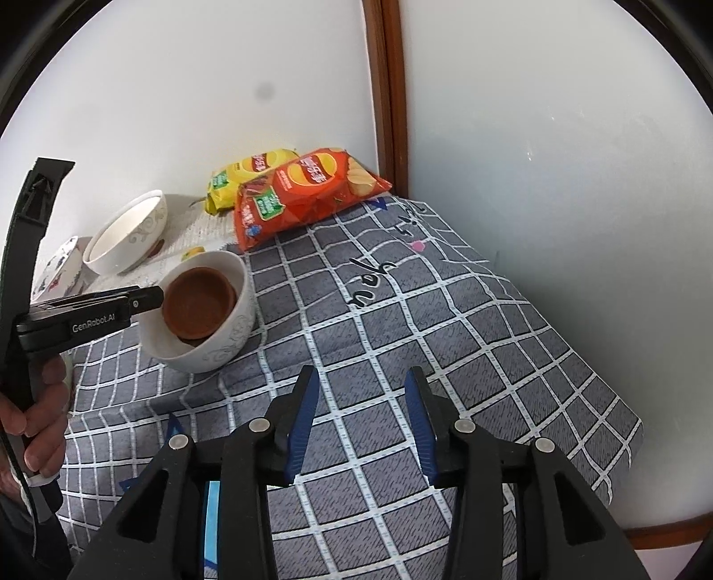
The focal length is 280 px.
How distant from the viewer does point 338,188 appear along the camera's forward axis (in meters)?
0.316

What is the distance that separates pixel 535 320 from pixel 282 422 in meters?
0.282

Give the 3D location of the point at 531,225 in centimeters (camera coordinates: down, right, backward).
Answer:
(-10.2, 21.9, -29.6)

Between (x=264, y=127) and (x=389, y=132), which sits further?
(x=389, y=132)

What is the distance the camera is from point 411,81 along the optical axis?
373mm

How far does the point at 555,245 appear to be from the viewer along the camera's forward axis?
26.9cm

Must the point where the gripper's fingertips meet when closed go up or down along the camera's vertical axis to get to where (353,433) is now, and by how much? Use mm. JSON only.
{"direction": "down", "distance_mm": 56}

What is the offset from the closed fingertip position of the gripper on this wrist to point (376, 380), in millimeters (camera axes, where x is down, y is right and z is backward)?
(22, 10, -79)

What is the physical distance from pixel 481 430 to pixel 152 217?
1.555ft

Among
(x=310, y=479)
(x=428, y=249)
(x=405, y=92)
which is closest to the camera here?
(x=310, y=479)

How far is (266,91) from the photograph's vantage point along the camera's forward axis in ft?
1.215

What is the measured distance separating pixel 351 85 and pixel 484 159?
0.311 m

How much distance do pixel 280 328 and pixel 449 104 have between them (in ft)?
1.307

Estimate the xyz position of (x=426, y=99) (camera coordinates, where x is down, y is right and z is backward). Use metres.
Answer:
(-0.351, 0.110, -0.367)

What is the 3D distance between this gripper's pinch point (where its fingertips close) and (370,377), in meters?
0.084

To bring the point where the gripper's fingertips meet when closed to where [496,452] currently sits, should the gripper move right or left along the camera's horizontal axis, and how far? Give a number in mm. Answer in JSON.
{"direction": "right", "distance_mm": 37}

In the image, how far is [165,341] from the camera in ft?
0.676

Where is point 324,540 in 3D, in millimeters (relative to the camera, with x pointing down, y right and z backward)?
(158, -25, -134)

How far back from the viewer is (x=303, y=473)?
165 mm

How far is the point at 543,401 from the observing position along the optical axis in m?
0.176

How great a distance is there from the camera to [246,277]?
213 millimetres

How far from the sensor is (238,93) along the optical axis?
0.352 meters

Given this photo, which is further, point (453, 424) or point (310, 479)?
point (310, 479)

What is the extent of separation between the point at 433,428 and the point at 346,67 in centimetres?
58.3

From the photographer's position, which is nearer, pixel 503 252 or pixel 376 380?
pixel 376 380

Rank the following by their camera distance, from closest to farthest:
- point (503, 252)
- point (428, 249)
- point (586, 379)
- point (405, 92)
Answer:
point (586, 379), point (428, 249), point (503, 252), point (405, 92)
